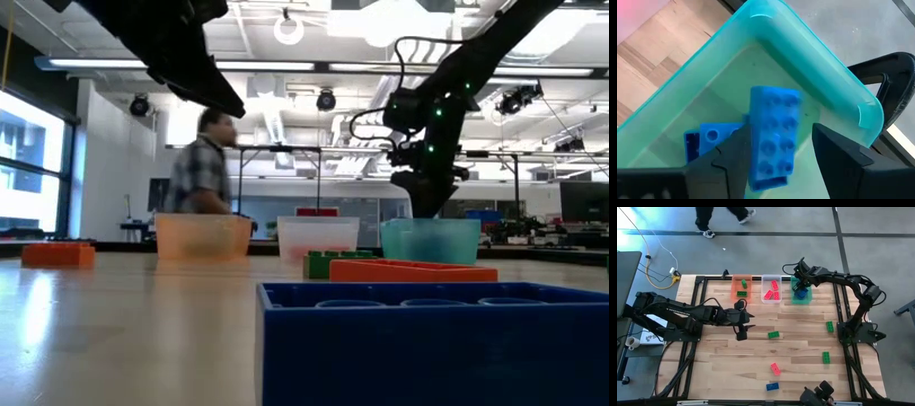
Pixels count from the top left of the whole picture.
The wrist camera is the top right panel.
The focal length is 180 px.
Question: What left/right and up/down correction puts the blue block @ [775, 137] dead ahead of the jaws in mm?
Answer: 6 mm to the left, 9 mm down.

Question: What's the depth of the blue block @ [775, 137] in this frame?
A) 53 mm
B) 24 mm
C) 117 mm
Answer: C

